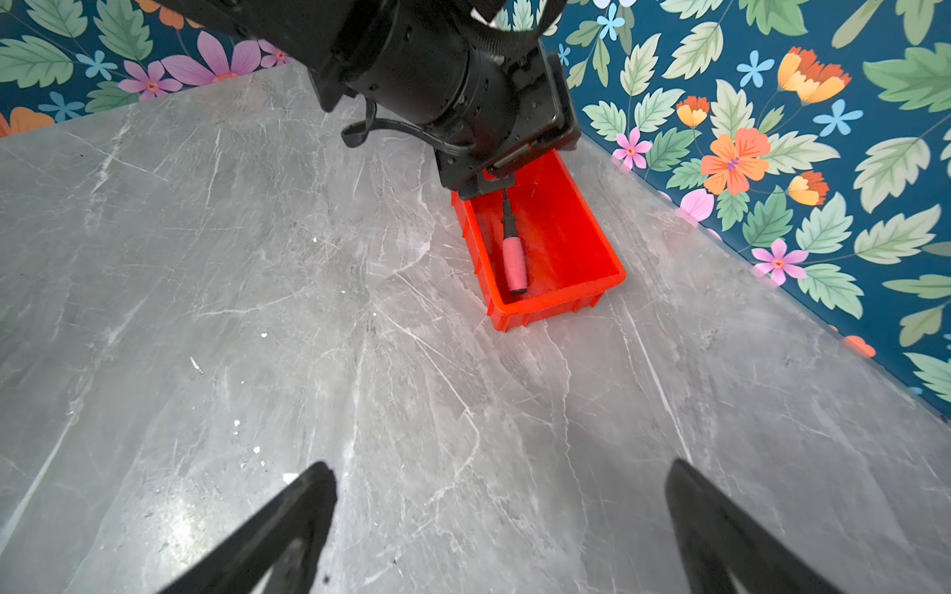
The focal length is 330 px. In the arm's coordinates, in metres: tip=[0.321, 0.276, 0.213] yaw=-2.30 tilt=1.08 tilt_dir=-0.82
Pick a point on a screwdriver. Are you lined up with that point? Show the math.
Screwdriver: pixel (513, 254)
Spot straight below the gripper: (445, 516)
Gap right in the picture ≈ 0.051 m
Gap up in the picture ≈ 0.210 m
Picture right, in the arm's axes = (cos(yaw), sin(yaw)) = (cos(-2.30), sin(-2.30)) = (-0.666, -0.746)
Picture up, in the arm's axes = (-sin(yaw), cos(yaw)) = (0.746, -0.666)
Move = gap right × picture right + gap up × picture up = 0.051 × (-0.666, -0.746) + 0.210 × (0.746, -0.666) = (0.123, -0.178) m
Target = tip + move = (0.321, 0.276) + (0.123, -0.178) = (0.444, 0.098) m
Distance to move = √(0.123² + (-0.178)²) = 0.216 m
Lined up (within 0.02 m)? 0.216 ≥ 0.02, so no
